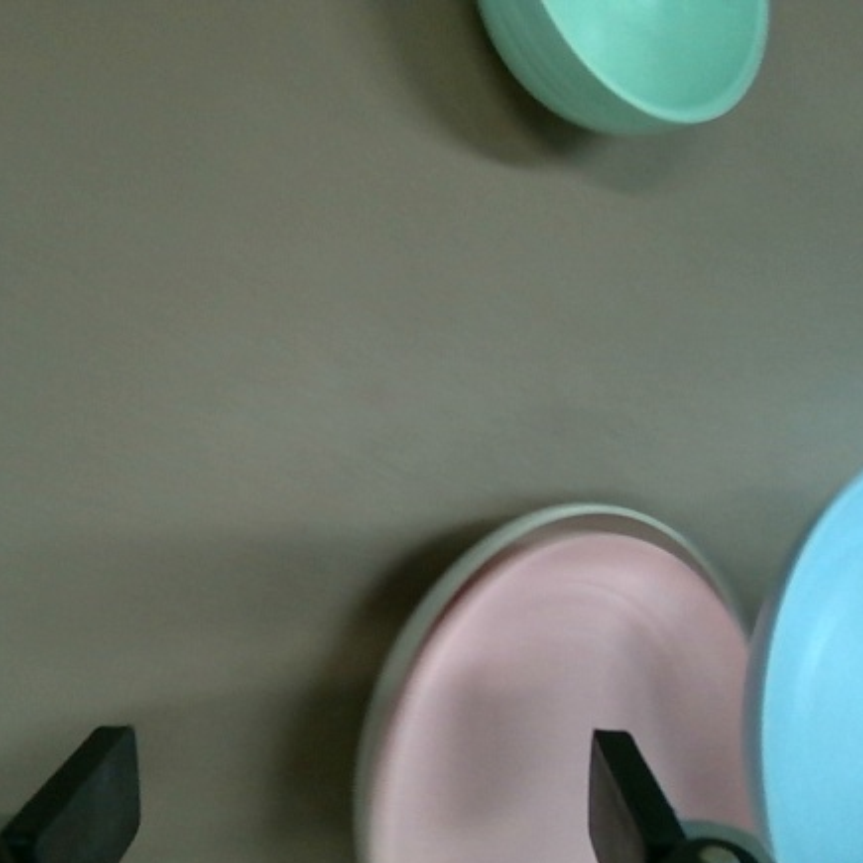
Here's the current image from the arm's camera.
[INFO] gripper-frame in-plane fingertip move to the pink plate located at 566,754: 70 mm to the right / 54 mm down
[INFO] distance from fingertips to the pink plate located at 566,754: 156 mm
